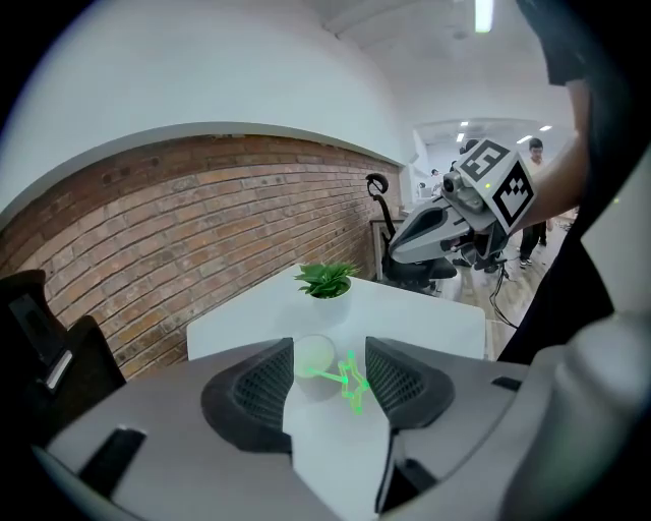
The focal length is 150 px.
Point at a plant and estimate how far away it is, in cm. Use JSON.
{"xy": [327, 279], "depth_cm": 36.4}
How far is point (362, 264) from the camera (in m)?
1.513
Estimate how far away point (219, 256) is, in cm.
56.5
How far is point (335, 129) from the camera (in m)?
0.802
